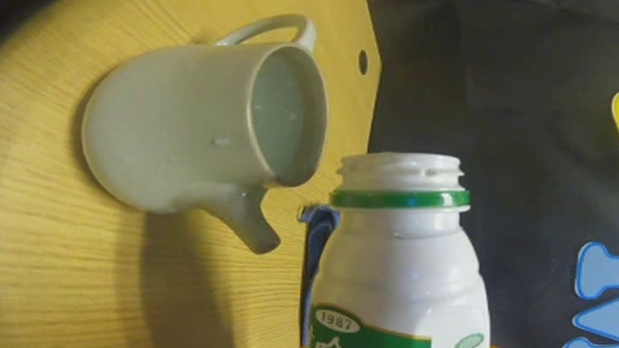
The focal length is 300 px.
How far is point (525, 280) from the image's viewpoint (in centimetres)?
35.2

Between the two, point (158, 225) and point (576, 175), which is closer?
point (158, 225)

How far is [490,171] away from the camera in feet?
1.476

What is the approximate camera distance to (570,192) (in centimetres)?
37.9

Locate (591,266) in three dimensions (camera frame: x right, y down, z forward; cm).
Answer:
(46.9, 14.4, 31.2)

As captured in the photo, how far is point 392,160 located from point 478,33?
0.622 metres

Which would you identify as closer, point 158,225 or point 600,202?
point 158,225

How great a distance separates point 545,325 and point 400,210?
1.589 feet

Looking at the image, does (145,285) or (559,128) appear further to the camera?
(559,128)

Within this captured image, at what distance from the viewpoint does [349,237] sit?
0.273 feet

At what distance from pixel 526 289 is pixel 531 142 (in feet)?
0.998

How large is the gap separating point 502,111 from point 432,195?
1.784 ft

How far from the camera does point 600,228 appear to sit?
33.3cm

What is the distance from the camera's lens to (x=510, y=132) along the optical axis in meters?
0.462

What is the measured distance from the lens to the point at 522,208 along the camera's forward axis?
1.321 ft

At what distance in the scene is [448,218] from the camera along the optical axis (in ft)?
0.252

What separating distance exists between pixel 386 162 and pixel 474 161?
0.465 m

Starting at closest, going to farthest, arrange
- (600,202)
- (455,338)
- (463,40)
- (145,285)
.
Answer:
(455,338) < (145,285) < (600,202) < (463,40)

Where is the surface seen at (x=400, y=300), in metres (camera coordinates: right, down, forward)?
(0.023, 0.036, 0.068)

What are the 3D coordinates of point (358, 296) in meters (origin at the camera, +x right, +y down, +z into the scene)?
(0.012, 0.036, 0.073)

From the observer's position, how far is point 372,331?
6.7 cm

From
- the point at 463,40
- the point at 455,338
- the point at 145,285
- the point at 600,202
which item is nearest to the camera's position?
the point at 455,338

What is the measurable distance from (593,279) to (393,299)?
0.525 metres
